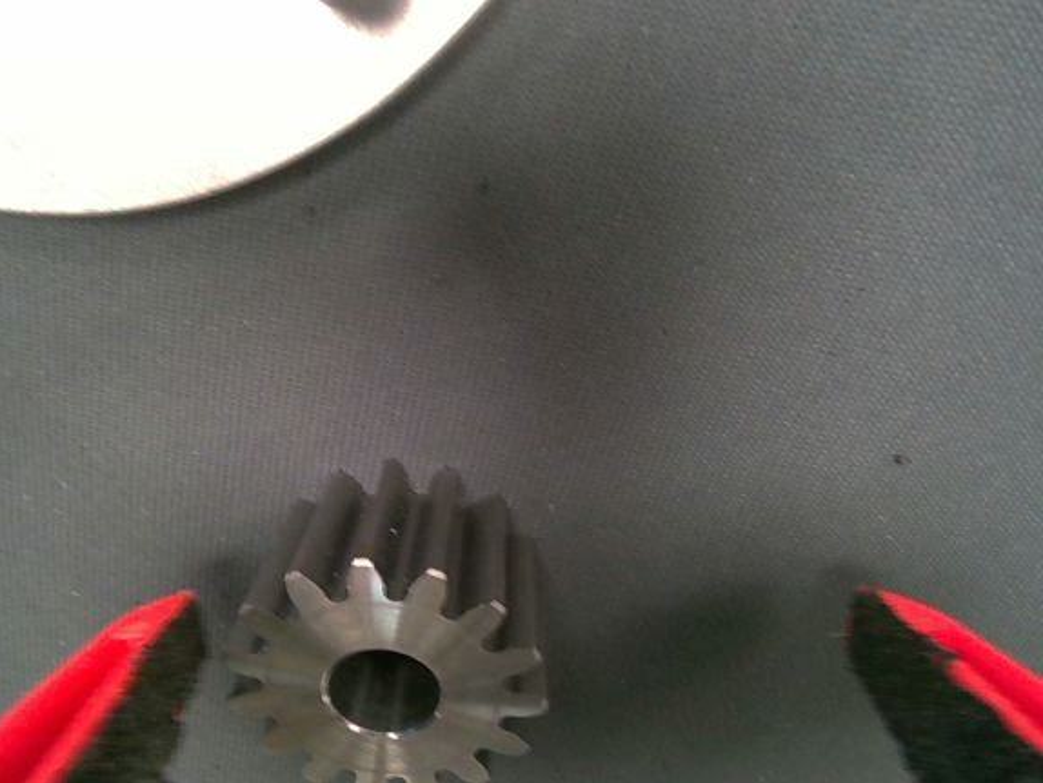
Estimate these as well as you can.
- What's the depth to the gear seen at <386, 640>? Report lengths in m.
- About 0.085 m.
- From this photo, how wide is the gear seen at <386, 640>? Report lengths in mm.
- Around 38 mm across.
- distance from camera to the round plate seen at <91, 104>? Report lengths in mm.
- The camera is 76 mm from the round plate seen at <91, 104>.
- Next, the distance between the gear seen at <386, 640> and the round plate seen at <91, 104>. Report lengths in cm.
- My estimate is 6.9 cm.
